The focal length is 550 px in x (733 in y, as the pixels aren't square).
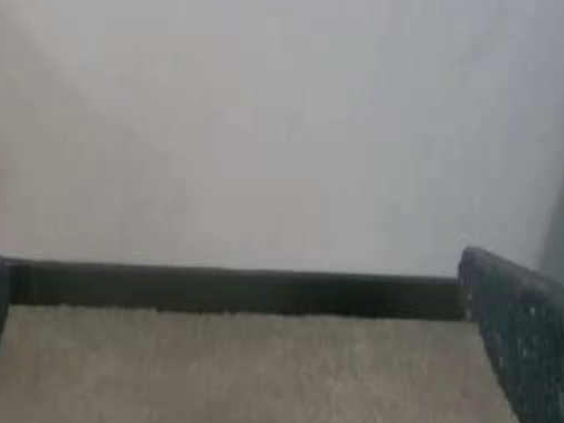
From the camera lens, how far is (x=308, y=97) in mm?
665

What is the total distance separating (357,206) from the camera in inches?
28.88

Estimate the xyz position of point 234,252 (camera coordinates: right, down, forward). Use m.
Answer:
(-0.066, 0.041, 0.724)

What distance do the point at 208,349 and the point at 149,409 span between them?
0.379 feet

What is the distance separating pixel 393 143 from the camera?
2.323 feet

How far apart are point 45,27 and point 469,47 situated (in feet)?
1.622

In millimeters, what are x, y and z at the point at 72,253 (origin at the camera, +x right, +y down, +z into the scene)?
(-277, 41, 680)

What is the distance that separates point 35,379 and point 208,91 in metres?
0.338

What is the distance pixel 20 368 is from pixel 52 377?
0.043 meters

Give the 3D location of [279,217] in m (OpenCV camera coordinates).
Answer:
(-0.007, 0.006, 0.714)

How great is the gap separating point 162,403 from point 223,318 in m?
0.153

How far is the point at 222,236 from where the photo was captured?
708 mm

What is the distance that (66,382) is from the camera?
2.045ft

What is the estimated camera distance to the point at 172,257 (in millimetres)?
711

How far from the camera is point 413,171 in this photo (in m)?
0.728

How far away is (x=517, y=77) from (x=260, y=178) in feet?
1.060

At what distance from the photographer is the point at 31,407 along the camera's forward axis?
0.584 metres

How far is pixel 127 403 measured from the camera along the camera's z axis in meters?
0.621
